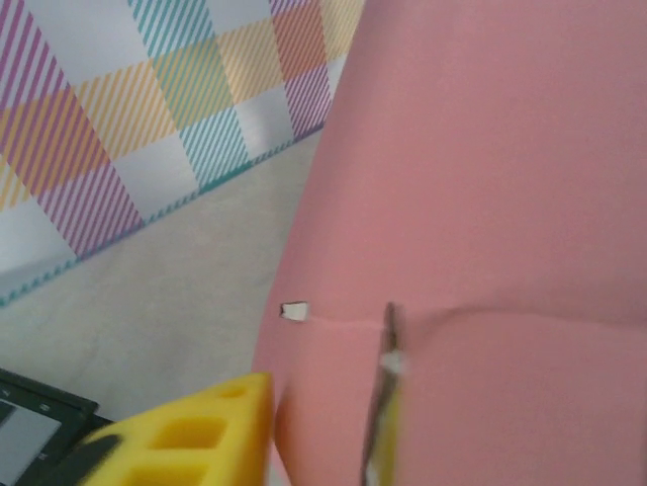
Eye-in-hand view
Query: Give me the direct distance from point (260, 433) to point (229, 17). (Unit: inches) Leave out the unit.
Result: 20.5
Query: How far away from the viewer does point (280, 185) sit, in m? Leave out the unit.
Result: 0.524
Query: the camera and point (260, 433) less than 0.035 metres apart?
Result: no
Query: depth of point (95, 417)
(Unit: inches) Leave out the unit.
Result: 11.5
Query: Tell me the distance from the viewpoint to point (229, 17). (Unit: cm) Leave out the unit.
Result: 48.1
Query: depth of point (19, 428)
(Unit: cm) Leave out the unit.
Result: 27.1
